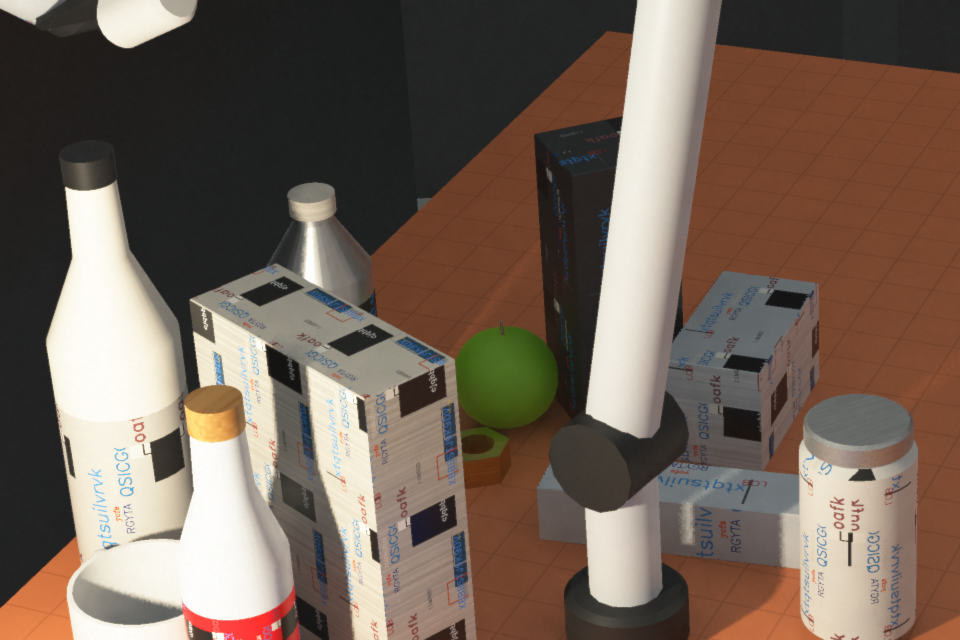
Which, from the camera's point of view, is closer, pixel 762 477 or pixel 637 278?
pixel 637 278

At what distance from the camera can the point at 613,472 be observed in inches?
59.49

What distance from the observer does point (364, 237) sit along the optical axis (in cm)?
250.7

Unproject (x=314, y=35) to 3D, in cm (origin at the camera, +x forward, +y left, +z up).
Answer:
(236.2, 14.2, 24.4)

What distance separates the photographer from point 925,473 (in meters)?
1.739

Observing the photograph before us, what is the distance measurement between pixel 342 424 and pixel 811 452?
0.272 m

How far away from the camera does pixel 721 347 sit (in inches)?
68.82

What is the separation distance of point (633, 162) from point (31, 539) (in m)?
0.818

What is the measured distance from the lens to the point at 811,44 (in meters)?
3.946

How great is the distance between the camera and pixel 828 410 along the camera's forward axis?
5.078 ft

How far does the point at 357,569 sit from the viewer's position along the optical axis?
1.485 meters

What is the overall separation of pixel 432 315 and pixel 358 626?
1.611 ft

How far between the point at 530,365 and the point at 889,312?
0.958 feet

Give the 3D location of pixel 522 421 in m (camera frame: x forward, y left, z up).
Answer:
(1.800, -0.028, -0.066)

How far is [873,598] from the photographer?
155.5 centimetres

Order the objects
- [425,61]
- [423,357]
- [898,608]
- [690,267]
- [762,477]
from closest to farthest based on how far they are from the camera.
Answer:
[423,357]
[898,608]
[762,477]
[690,267]
[425,61]
